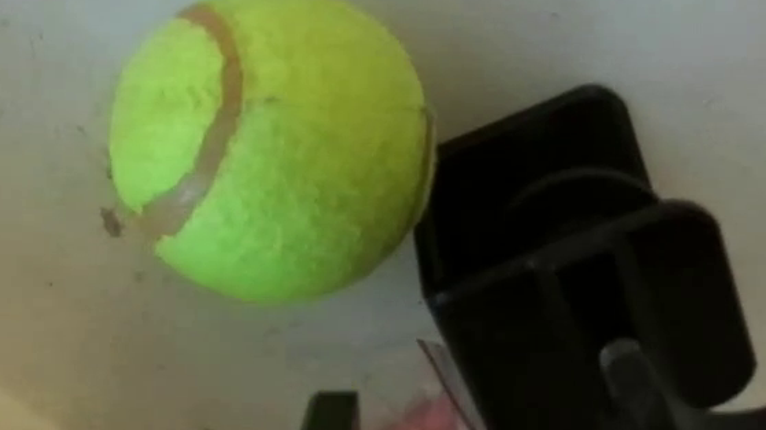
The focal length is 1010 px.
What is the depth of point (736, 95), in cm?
23.6
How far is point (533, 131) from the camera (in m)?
0.222
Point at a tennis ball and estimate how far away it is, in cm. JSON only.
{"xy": [271, 131], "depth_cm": 17.0}
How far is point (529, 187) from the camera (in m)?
0.212
